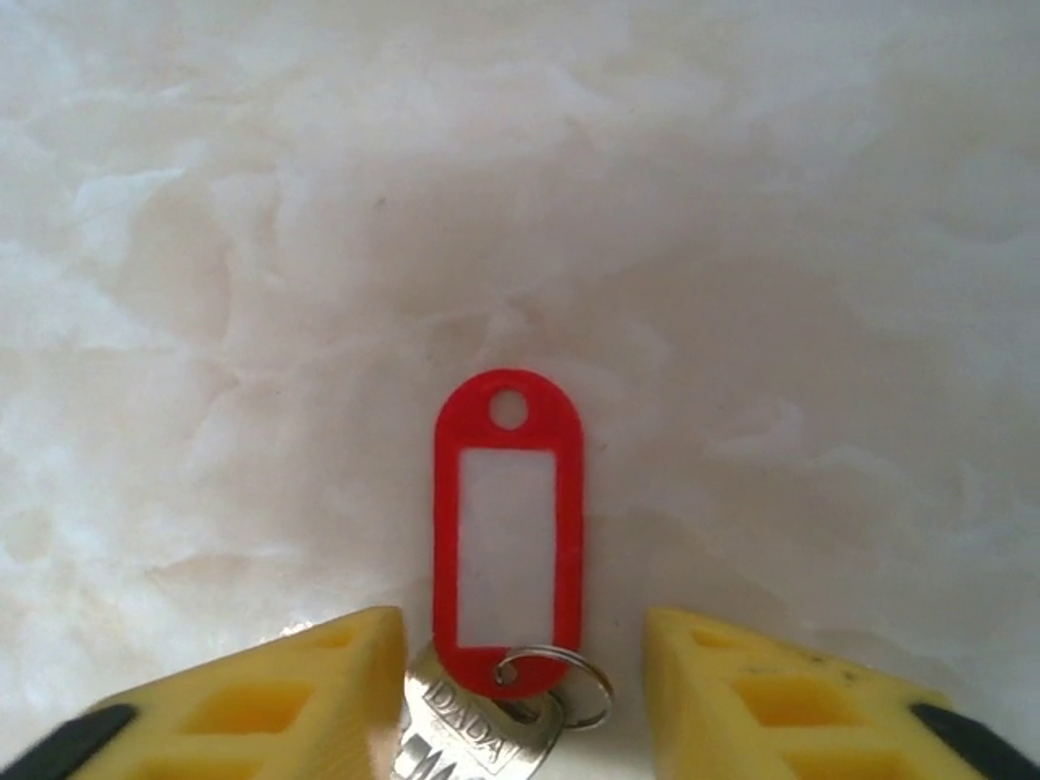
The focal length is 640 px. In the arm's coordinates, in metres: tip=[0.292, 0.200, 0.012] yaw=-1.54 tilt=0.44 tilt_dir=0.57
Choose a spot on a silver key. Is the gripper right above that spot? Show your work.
Silver key: at (457, 735)
Where the gripper would land: (527, 632)
Error right in the image: about -0.012 m
Error up in the image: about -0.020 m
Image right, in the arm's axes = (cos(yaw), sin(yaw)) = (cos(-1.54), sin(-1.54)) = (0.031, -1.000)
Image up, in the arm's axes = (-sin(yaw), cos(yaw)) = (1.000, 0.031)
Move = error right * image right + error up * image up = -0.012 * (0.031, -1.000) + (-0.020) * (1.000, 0.031) = (-0.020, 0.011) m
Target = tip + move = (0.292, 0.200) + (-0.020, 0.011) = (0.272, 0.211) m
Distance to move = sqrt((-0.020)^2 + 0.011^2) = 0.023 m
Lined up (within 0.02 m)? 0.023 >= 0.02, so no
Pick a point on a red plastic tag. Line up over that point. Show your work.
Red plastic tag: at (550, 429)
Where the gripper would land: (527, 632)
Error right in the image: about 0.004 m
Error up in the image: about 0.030 m
Image right, in the arm's axes = (cos(yaw), sin(yaw)) = (cos(-1.54), sin(-1.54)) = (0.031, -1.000)
Image up, in the arm's axes = (-sin(yaw), cos(yaw)) = (1.000, 0.031)
Move = error right * image right + error up * image up = 0.004 * (0.031, -1.000) + 0.030 * (1.000, 0.031) = (0.030, -0.003) m
Target = tip + move = (0.292, 0.200) + (0.030, -0.003) = (0.322, 0.197) m
Distance to move = sqrt(0.030^2 + (-0.003)^2) = 0.030 m
Lined up already (within 0.02 m)? 0.030 >= 0.02, so no
